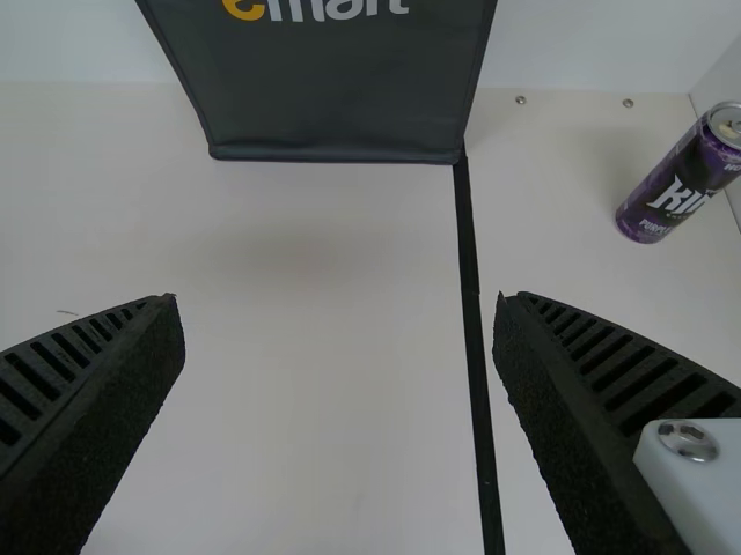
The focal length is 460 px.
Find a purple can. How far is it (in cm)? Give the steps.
Location: (683, 179)
Edge pixels: (667, 154), (711, 196)
Span in pixels = √((711 − 667)² + (196 − 154)²) = 61 px
True span ≈ 5.3 cm
Depth = focal length × true span ÷ span in pixels = 460 × 5.3 ÷ 61 = 40.0 cm
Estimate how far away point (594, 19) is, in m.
0.515
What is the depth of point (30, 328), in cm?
44.7
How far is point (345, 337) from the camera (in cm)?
44.9
